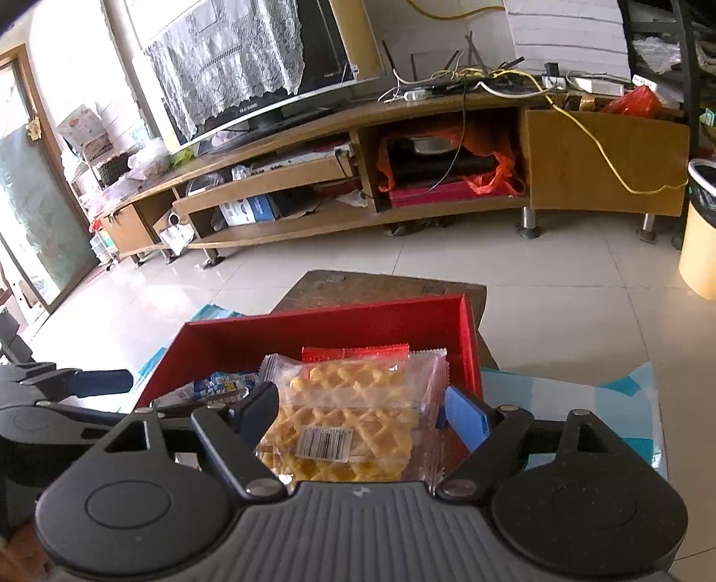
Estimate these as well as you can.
How far away from the viewer does the spot at pixel 624,314 sit? Answer in a sentence.
=> The spot at pixel 624,314 is at a depth of 21.8 inches.
Tell me how far it is between the spot at pixel 565,189 and the spot at pixel 356,200. Answer in a sentence.
=> The spot at pixel 565,189 and the spot at pixel 356,200 sit about 23.4 inches from each other.
Estimate depth: the spot at pixel 519,134. Answer in a sentence.
=> Along the camera's viewing axis, the spot at pixel 519,134 is 26.4 inches out.
Need depth of the spot at pixel 356,200 from the camera. Answer in a sentence.
=> The camera is separated from the spot at pixel 356,200 by 38.1 inches.
hey which is further back, the spot at pixel 557,104 or the spot at pixel 565,189
Answer in a sentence.
=> Given the spot at pixel 557,104 and the spot at pixel 565,189, the farther one from the lens is the spot at pixel 565,189.
Find out if the spot at pixel 500,547 is farther than 0.81 inches from the camera
Write 1 for yes and 0 for no.
=> 1
What's the camera's distance to the spot at pixel 529,257? Answer in a sentence.
=> Along the camera's viewing axis, the spot at pixel 529,257 is 30.0 inches out.
Give an estimate of the distance between the spot at pixel 529,257 and the spot at pixel 557,104. Answer in a sentence.
=> In the real scene, the spot at pixel 529,257 and the spot at pixel 557,104 are separated by 15.3 inches, point to point.
